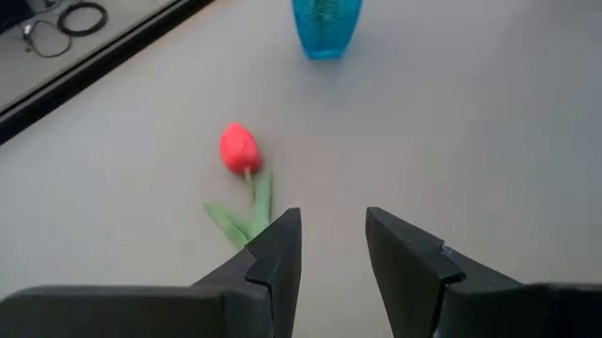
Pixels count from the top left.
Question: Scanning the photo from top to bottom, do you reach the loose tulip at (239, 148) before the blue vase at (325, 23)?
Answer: no

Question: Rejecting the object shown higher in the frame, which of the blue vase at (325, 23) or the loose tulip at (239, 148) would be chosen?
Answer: the loose tulip

